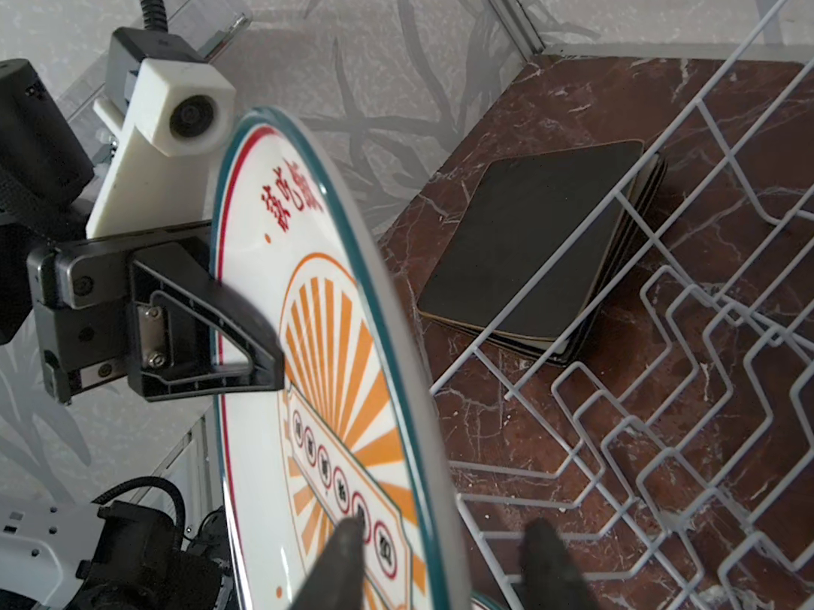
Is the round plate @ [331, 448] left or right of the gripper, and by how much? Answer in cm. Answer: 3.3 cm to the left.
After a 10 cm push forward along its pointing axis, is the end effector still shy of the round plate @ [331, 448]? Answer yes or no. Answer: No.
